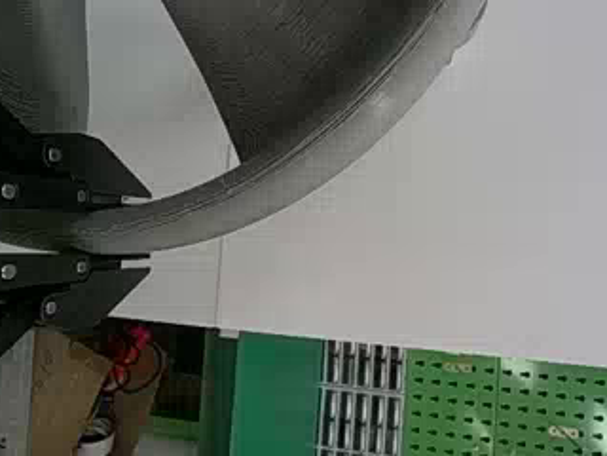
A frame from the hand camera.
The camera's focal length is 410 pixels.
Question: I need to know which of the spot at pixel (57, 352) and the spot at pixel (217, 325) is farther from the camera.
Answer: spot at pixel (57, 352)

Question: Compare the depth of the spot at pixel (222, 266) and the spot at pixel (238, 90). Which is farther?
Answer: spot at pixel (222, 266)

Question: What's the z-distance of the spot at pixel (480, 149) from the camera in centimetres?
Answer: 38.7

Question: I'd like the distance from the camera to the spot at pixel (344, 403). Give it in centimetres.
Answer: 109.5

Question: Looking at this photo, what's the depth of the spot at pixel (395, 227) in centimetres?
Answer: 39.6

